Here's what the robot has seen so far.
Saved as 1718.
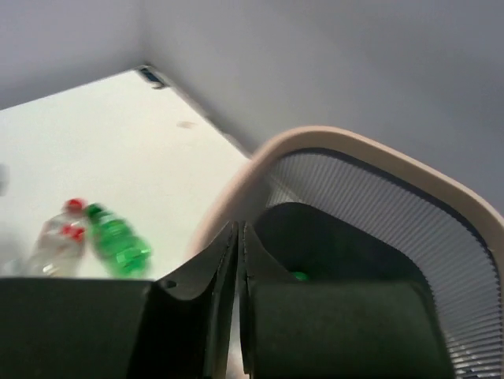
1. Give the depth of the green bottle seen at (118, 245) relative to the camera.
About 47.6 cm.
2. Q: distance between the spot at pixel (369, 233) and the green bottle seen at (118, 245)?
Just about 36.9 cm.
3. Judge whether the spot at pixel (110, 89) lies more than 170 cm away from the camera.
nope
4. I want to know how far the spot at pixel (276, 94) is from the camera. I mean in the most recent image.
The spot at pixel (276, 94) sits about 58.2 cm away.
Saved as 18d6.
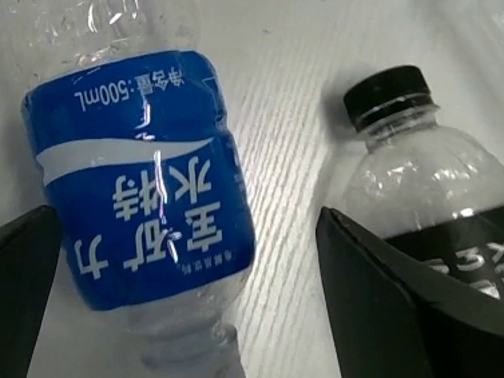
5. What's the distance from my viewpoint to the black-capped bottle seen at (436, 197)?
It's roughly 18.1 cm from the lens.
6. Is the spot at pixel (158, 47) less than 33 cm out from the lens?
yep
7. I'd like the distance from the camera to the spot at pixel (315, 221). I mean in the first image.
40.3 cm, roughly.
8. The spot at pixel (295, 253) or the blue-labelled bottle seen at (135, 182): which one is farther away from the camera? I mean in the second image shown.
The more distant is the spot at pixel (295, 253).
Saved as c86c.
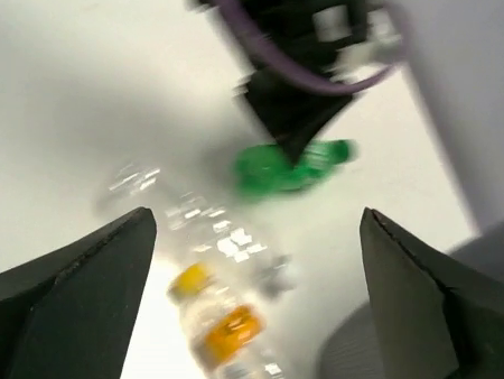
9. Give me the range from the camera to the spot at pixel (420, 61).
I'd say 72.7 cm.
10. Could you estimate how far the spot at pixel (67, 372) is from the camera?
About 9.4 cm.
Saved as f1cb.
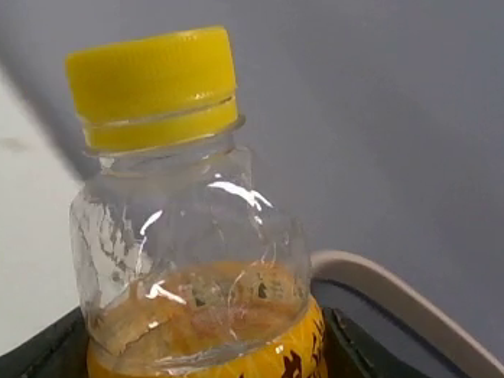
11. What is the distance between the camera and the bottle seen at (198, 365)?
Estimated at 10.7 cm.
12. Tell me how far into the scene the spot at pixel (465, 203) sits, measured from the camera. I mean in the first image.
It's 30.9 cm away.
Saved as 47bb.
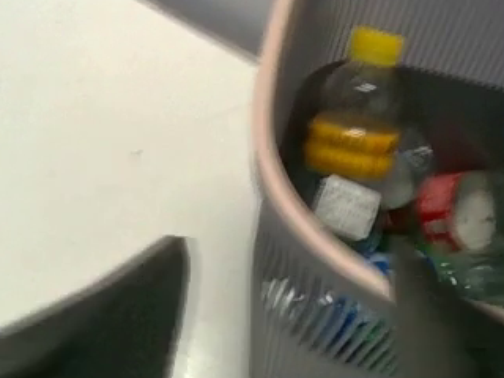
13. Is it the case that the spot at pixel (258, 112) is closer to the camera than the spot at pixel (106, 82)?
yep
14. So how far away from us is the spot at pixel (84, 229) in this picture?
The spot at pixel (84, 229) sits about 54.5 cm away.
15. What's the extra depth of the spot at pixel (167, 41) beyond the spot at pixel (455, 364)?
Roughly 60.4 cm farther from the camera.
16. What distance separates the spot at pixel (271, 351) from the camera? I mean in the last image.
Roughly 35.5 cm from the viewpoint.
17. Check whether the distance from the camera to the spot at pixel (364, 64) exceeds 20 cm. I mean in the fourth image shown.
yep
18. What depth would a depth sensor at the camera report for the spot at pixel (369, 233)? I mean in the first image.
Estimated at 39.9 cm.
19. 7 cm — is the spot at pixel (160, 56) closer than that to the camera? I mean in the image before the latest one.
nope
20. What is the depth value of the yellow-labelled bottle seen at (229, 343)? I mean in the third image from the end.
39.4 cm, roughly.
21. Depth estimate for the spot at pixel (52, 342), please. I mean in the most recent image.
Close to 8.8 cm.
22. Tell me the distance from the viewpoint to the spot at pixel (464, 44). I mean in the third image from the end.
I'd estimate 64.4 cm.
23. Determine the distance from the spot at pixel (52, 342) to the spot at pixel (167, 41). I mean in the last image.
62.4 cm
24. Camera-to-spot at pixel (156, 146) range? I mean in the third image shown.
The spot at pixel (156, 146) sits about 51.0 cm away.
